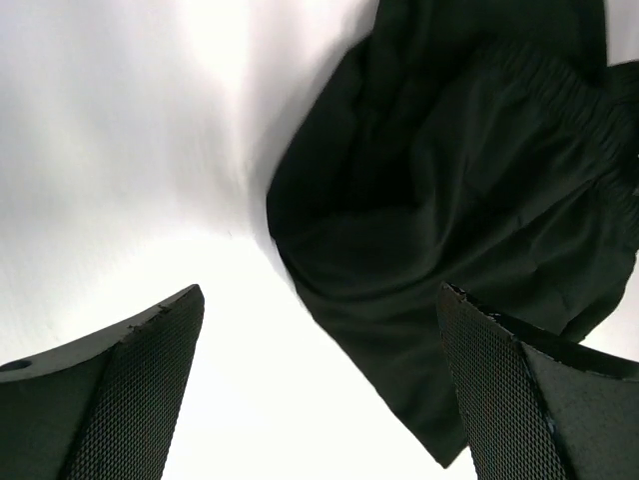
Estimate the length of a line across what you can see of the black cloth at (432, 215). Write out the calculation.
Actual span: about 26.2 cm
Endpoints: (318, 322), (605, 54)
Apparent span = sqrt((605 - 318)^2 + (322 - 54)^2) = 393 px
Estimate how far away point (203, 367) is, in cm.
22.2
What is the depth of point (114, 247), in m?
0.189
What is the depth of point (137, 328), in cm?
9.9
